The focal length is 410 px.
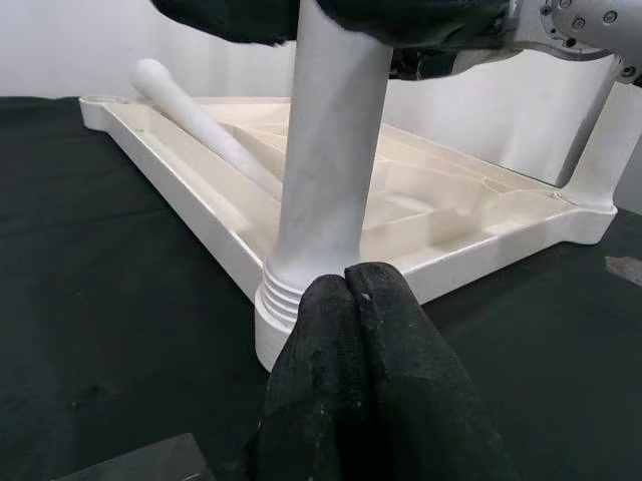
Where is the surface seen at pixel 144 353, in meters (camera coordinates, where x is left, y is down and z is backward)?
(0.092, 0.057, -0.211)

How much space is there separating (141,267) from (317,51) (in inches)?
7.78

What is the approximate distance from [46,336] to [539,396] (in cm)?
26.2

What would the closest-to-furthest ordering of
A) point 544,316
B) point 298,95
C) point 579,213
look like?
point 298,95 → point 544,316 → point 579,213

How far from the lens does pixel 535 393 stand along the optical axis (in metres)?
0.221

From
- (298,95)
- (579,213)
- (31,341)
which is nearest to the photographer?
(298,95)

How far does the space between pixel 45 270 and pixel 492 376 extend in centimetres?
27.8

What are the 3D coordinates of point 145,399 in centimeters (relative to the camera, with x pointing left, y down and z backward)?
(8.2, 7.2, -18.8)

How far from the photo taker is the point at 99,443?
16.6 centimetres

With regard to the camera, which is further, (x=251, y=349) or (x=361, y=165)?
(x=251, y=349)

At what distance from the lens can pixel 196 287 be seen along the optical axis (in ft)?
0.856

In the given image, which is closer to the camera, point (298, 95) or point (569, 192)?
point (298, 95)

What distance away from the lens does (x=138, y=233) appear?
1.020ft

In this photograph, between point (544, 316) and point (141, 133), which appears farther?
point (141, 133)

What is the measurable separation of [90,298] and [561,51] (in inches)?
11.50

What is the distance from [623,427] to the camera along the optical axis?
0.680 feet

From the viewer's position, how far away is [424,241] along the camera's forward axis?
328mm

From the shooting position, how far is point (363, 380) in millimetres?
64

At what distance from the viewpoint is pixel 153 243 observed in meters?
0.301

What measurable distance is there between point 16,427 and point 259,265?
0.121 m

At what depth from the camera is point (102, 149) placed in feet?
1.458

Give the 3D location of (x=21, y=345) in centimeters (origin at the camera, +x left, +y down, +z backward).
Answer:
(15.3, 5.2, -20.7)
